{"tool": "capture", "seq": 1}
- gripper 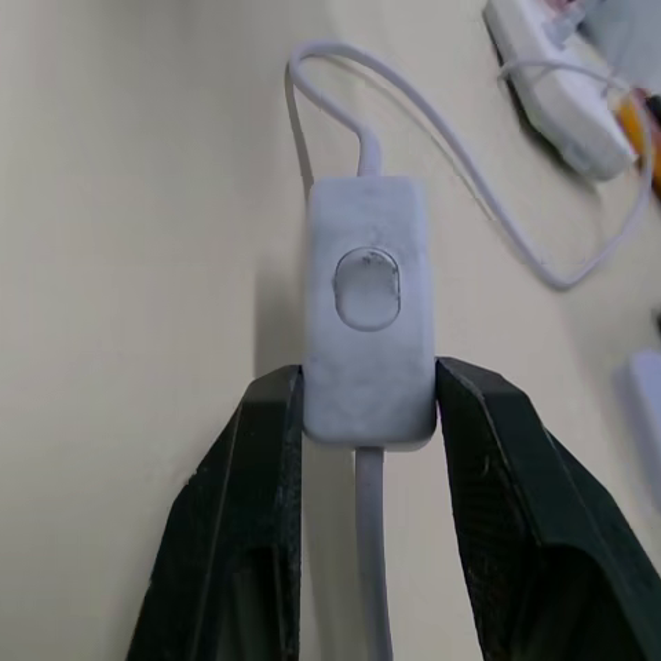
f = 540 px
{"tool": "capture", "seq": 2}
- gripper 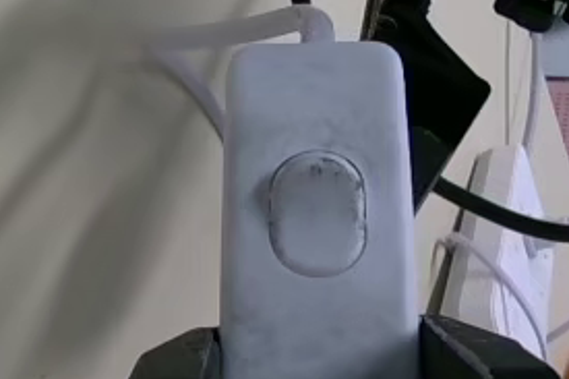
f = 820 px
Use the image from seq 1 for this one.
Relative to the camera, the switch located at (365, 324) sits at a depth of 10 cm.
